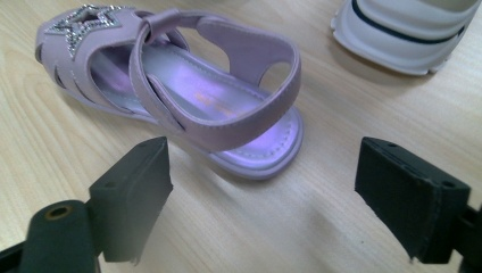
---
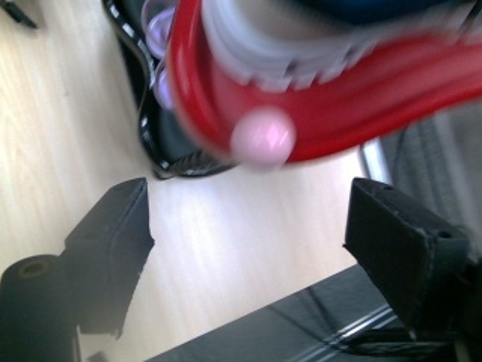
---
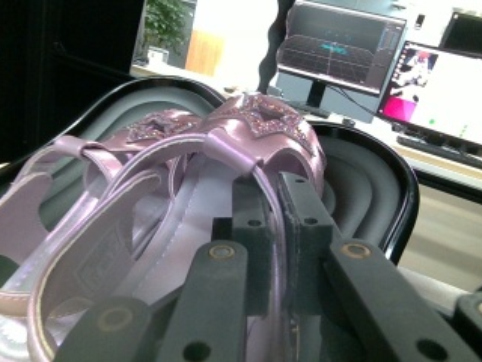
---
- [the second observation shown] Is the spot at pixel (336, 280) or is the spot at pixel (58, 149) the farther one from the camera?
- the spot at pixel (336, 280)
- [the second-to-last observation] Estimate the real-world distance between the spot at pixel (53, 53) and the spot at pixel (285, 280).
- 490 millimeters
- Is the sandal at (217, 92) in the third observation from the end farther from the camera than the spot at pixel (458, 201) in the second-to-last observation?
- no
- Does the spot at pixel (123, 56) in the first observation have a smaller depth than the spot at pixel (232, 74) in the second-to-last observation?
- yes
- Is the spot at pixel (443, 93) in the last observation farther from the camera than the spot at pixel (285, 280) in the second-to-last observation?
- yes
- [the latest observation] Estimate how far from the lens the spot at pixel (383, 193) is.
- 243 millimeters
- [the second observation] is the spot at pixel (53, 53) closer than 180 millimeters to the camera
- no
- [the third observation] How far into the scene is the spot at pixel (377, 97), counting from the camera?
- 1563 millimeters
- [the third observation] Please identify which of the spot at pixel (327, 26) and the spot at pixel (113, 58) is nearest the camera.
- the spot at pixel (113, 58)
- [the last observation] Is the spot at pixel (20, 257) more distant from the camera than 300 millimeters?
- no
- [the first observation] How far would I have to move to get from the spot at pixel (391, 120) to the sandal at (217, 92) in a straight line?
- 110 millimeters
